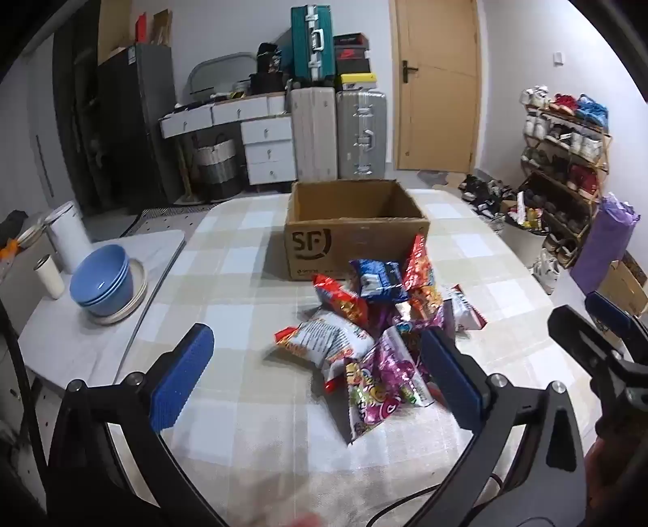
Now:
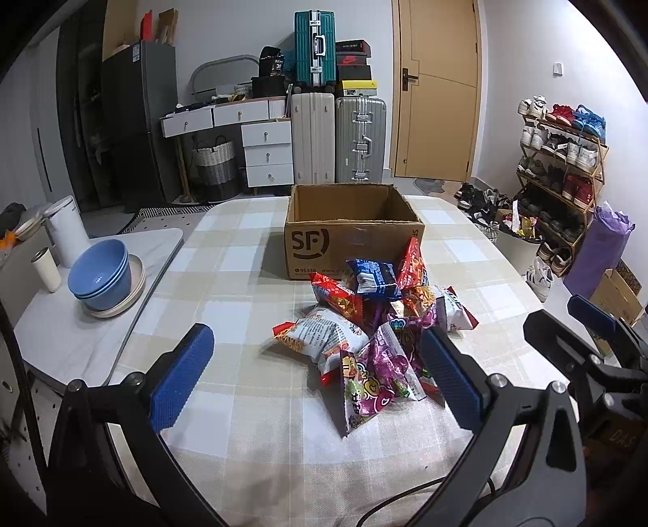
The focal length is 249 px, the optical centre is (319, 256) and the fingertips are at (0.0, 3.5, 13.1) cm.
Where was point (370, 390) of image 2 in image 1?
[376, 396]
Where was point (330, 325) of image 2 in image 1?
[333, 330]
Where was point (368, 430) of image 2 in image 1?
[374, 437]
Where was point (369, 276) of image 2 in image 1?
[373, 278]
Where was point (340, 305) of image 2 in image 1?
[343, 308]
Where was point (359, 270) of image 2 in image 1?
[363, 271]
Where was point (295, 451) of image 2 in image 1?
[299, 459]
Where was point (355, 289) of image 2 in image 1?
[359, 292]
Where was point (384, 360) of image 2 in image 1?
[390, 365]
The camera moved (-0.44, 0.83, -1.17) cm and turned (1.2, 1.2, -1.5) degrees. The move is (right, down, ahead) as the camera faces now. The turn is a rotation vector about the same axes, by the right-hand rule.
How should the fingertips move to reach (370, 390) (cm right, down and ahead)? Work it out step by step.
In image 1: (376, 396)
Lens distortion: too large to triangulate
Depth ~ 22.1 cm
Right of the camera ~ 5.2 cm
Down from the camera ~ 13.5 cm
From the fingertips = (right, down, depth) - fingertips = (5.2, 13.5, 22.1) - (0.0, 3.5, 13.1) = (5.2, 10.0, 9.0) cm
Would closing now pinch that exact spot? no
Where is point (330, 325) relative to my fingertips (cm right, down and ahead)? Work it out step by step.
In image 1: (333, 330)
Lens distortion: too large to triangulate
Depth ~ 27.1 cm
Right of the camera ~ 1.2 cm
Down from the camera ~ 7.7 cm
From the fingertips = (right, down, depth) - fingertips = (1.2, 7.7, 27.1) - (0.0, 3.5, 13.1) = (1.2, 4.2, 14.0) cm
Would closing now pinch that exact spot? no
